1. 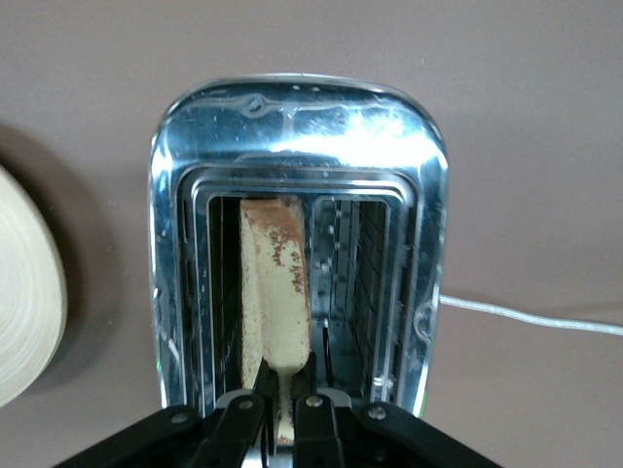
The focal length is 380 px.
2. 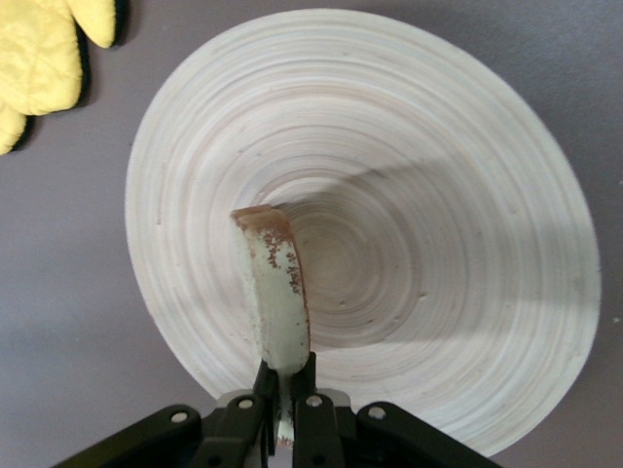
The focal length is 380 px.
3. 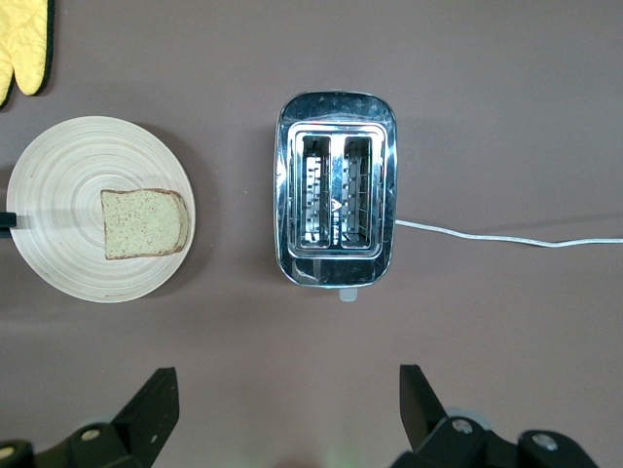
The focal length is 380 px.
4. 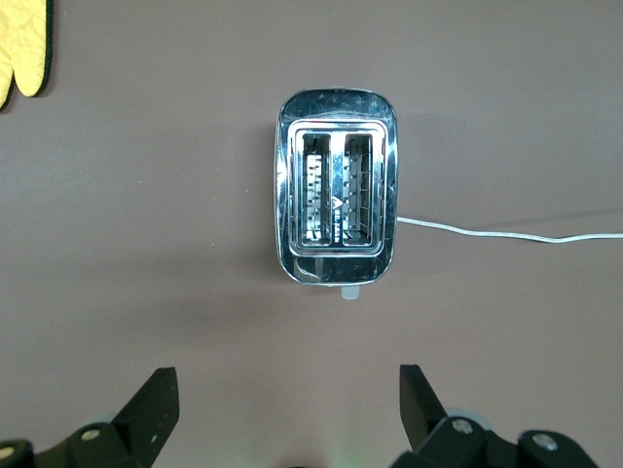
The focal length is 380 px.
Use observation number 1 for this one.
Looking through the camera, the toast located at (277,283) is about 0.142m away.
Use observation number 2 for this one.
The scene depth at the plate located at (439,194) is 0.210m.
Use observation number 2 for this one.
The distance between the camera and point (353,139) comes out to 0.219m.
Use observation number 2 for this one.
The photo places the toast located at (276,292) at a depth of 0.133m.
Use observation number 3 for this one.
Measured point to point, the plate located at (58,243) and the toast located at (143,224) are 0.158m apart.
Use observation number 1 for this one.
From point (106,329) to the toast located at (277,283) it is 0.343m.
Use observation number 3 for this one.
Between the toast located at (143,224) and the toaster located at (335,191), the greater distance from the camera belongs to the toast.
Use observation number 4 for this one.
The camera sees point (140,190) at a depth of 0.636m.
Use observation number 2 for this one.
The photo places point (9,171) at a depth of 0.387m.
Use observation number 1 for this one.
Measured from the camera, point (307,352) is 0.143m away.
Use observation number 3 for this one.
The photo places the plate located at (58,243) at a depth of 0.625m.
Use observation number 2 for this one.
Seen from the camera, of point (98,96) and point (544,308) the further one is point (98,96).
